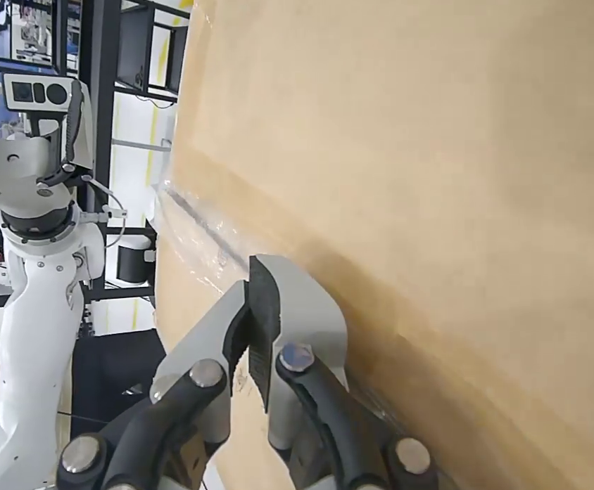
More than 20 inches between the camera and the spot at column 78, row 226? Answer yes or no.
no
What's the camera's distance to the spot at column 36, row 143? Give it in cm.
Around 25.5 centimetres.
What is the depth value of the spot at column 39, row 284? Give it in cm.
It's 34.4 centimetres away.
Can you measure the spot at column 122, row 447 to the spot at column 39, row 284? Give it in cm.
I'd say 37.8 centimetres.
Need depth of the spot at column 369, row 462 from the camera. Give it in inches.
Its depth is about 2.5 inches.
